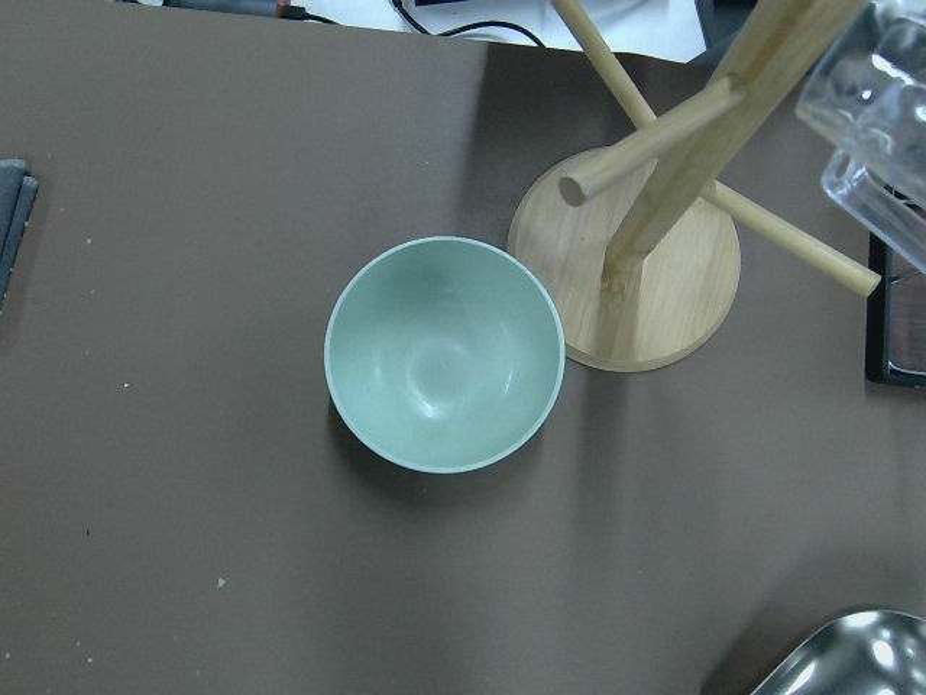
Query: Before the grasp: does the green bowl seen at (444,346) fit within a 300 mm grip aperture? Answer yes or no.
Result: Yes
